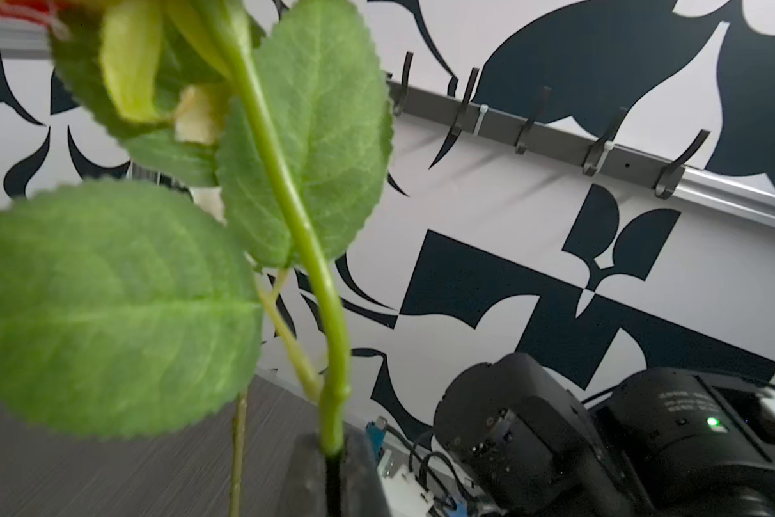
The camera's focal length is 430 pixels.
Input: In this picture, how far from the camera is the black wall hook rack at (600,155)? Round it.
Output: About 0.48 m
